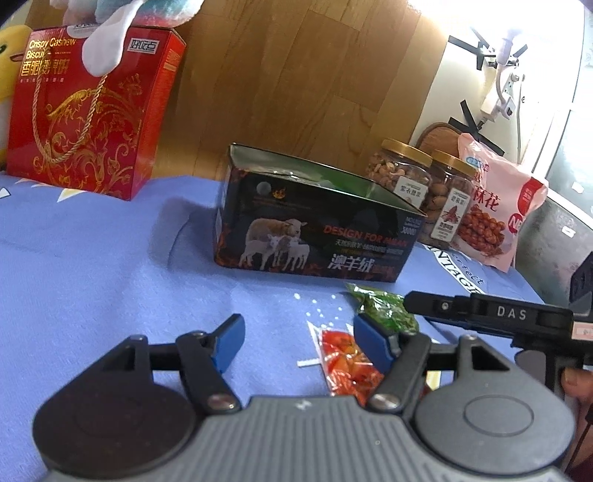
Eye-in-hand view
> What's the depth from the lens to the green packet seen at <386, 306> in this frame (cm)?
The camera sees the green packet seen at <386, 306> at a depth of 23.3 centimeters.
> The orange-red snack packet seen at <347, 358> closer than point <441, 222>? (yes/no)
Yes.
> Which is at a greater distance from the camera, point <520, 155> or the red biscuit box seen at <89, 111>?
Measured from the camera, the farther of point <520, 155> and the red biscuit box seen at <89, 111> is point <520, 155>.
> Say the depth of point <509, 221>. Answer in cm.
From the lens, point <509, 221> is about 42.9 centimeters away.
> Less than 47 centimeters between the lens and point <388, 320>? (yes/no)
Yes.
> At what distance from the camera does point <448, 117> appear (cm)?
Point <448, 117> has a depth from the camera of 44.3 centimeters.
